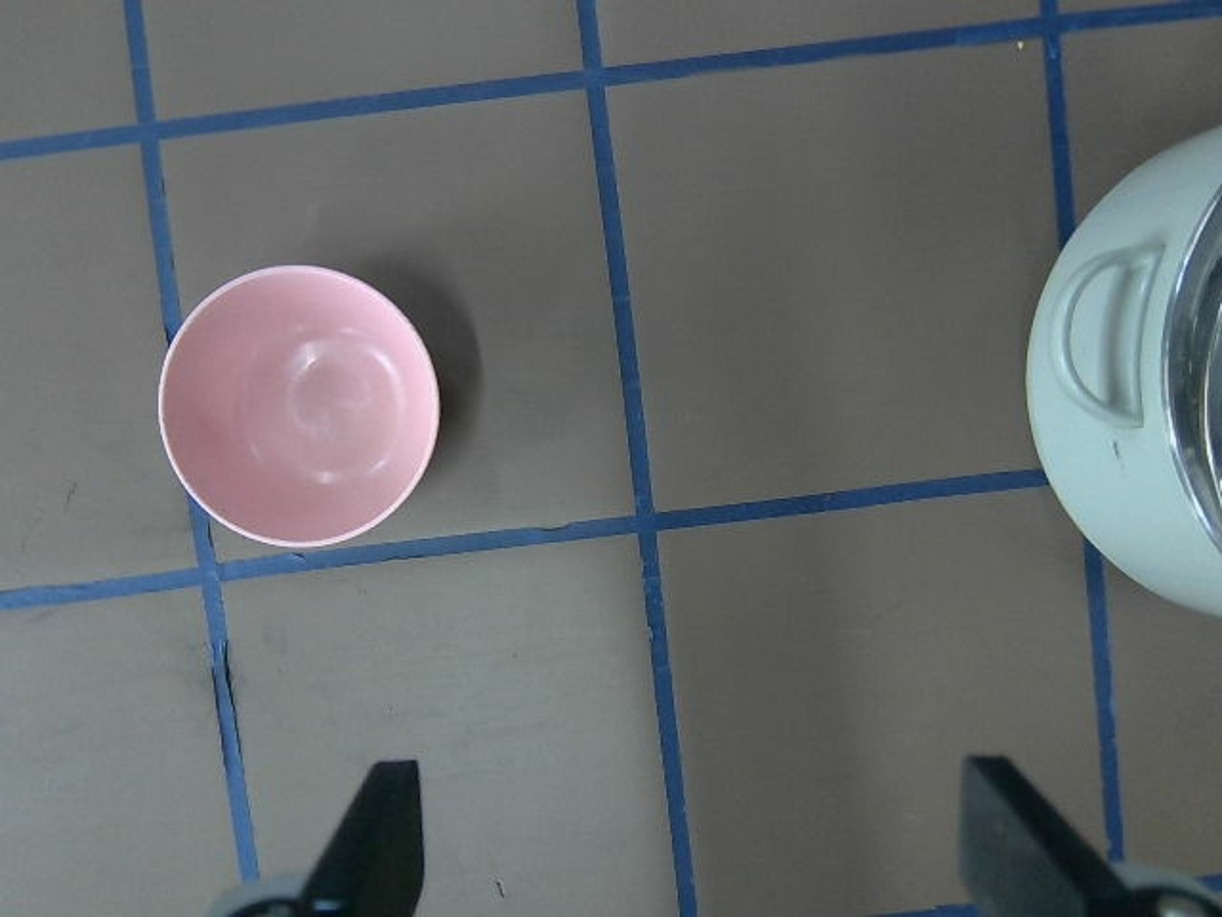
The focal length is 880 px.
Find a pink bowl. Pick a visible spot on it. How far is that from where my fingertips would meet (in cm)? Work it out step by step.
Where the fingertips would meet: pixel (684, 778), depth: about 16.0 cm
Pink bowl: pixel (298, 405), depth: about 47.0 cm
Forward = object depth - fingertip depth = 47.0 - 16.0 = 31.0 cm
Right of the fingertips: about -18.2 cm
Down from the fingertips: about -8.6 cm
Straight-line distance = sqrt(forward^2 + right^2 + down^2) = sqrt(31.0^2 + (-18.2)^2 + (-8.6)^2) = 37.0 cm
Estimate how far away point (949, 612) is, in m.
0.48
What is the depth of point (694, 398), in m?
0.48
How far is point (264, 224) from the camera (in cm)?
47.3
